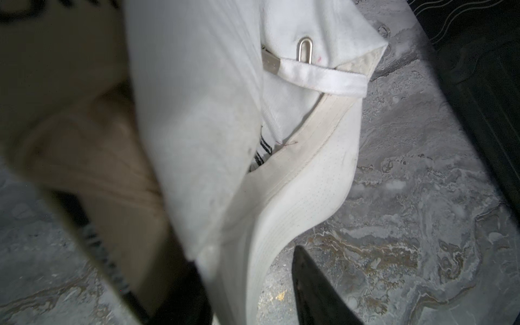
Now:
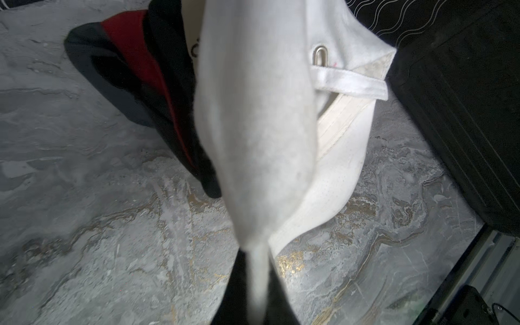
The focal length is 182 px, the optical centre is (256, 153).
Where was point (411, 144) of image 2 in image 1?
[462, 164]
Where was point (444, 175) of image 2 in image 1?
[500, 206]
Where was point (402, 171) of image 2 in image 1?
[451, 202]
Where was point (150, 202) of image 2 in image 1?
[82, 276]
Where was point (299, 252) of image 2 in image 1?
out of view
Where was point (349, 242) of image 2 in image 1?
[383, 310]
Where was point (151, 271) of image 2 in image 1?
out of view
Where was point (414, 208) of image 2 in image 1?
[465, 254]
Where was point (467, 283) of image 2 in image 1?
out of view
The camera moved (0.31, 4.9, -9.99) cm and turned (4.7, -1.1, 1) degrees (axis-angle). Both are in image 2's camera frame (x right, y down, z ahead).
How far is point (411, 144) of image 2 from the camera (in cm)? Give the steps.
In image 1: (462, 164)
Lens distortion: small
Without the rotation = (462, 164) rotated by (-4.7, 1.1, -1) degrees = (472, 176)
Disparity in x = 472 − 411 = 61 px
Pixels from centre = 472 − 256 = 216 px
Depth = (focal length × move right − pixels from centre × move ahead) / disparity = (182 × 0.31 − 216 × (-9.99)) / 61 = (56.42 − (-2157.84)) / 61 = 2214.26 / 61 = 36.3 cm
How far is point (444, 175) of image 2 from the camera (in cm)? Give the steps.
In image 1: (500, 206)
Lens distortion: small
Without the rotation = (500, 206) rotated by (-4.7, 1.1, -1) degrees = (518, 220)
Disparity in x = 518 − 444 = 74 px
Pixels from centre = 518 − 256 = 262 px
Depth = (focal length × move right − pixels from centre × move ahead) / disparity = (182 × 0.31 − 262 × (-9.99)) / 74 = (56.42 − (-2617.38)) / 74 = 2673.8 / 74 = 36.1 cm
